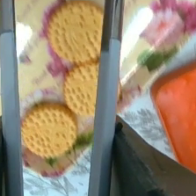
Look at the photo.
Question: What's the distance between the spot at [47, 193] and the spot at [166, 3], in centimeters? Leave out the unit.
Answer: 20.3

Question: I want to know how far the spot at [47, 193] is from the camera. I need it in centimeters. Leave out the unit.
Answer: 36.3

Question: Please verify whether the lens is less than 5 centimetres from the spot at [127, 176].
Answer: No.

Question: Under 17 centimetres from the camera, the spot at [141, 54]?
Answer: No.

Question: Less than 20 centimetres between the lens and the spot at [45, 0]?
Answer: No.

